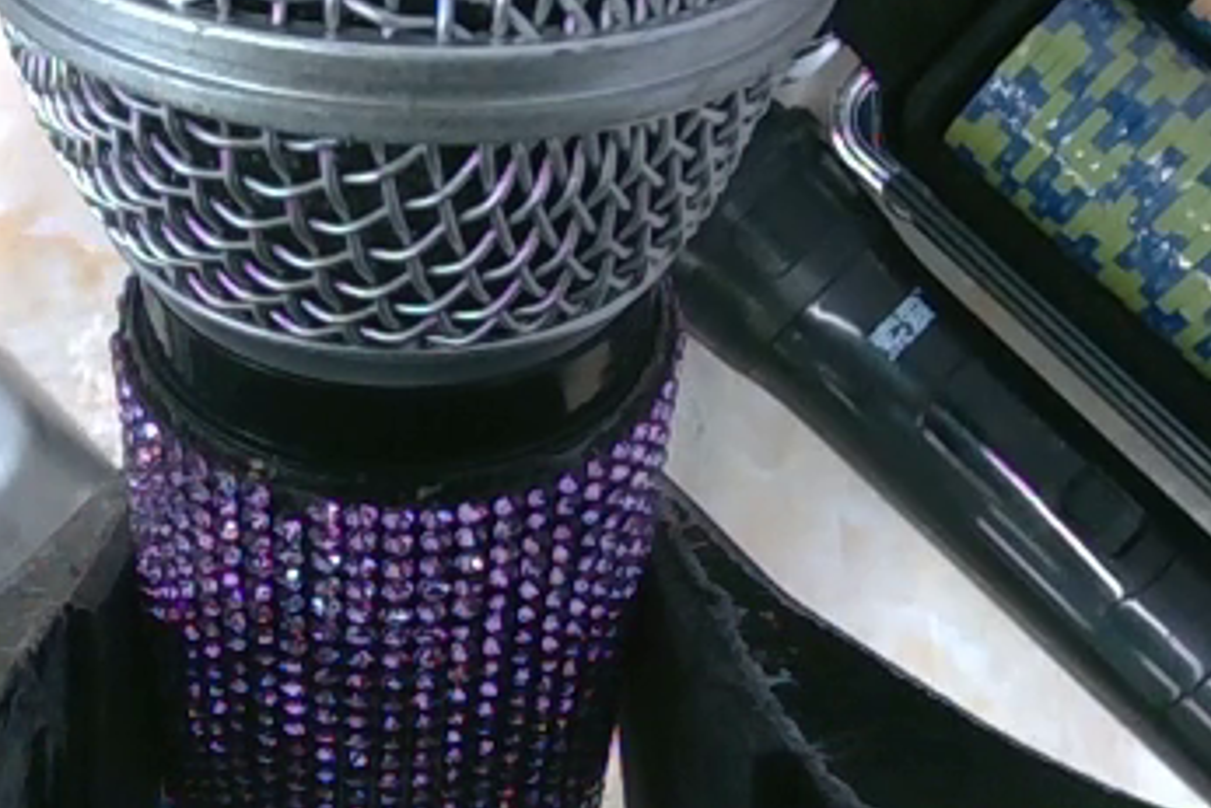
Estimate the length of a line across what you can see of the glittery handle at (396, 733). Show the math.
True size ≈ 3.3 cm
Endpoints: (167, 723), (607, 743)
Size in pixels = √((607 - 167)² + (743 - 723)²) = 440 px
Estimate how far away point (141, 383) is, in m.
0.097
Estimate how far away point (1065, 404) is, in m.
0.269
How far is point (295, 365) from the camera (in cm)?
8.7
